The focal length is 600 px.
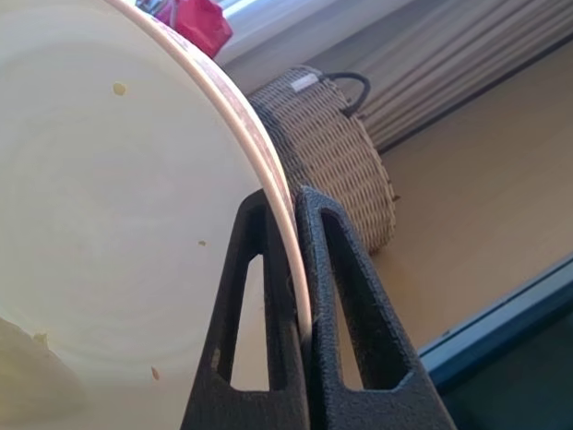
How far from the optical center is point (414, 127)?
5.098 feet

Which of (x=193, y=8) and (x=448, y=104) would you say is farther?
(x=448, y=104)

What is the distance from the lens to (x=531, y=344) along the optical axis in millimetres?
831

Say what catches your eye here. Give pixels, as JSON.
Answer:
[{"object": "tilted bowl", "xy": [1, 196]}]

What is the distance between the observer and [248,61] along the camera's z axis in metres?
1.348

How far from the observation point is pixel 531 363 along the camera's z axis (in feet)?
2.656

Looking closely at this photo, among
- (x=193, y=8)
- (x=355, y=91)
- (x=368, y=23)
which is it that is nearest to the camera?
(x=193, y=8)

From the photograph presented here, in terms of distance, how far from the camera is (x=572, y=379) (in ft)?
2.540

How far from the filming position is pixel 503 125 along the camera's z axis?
1.455 meters

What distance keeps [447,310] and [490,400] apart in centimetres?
27.1

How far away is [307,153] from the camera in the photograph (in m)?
1.110

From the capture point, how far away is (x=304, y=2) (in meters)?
1.403

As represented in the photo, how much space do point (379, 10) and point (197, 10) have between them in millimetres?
657

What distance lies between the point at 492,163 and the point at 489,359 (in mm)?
621

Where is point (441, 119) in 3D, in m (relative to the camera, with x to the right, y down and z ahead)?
(0.398, -0.247, 1.587)

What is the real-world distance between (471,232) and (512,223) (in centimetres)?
7.4

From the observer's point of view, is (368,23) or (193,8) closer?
(193,8)

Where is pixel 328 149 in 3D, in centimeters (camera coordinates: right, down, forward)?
(7.6, -12.0, 111.9)
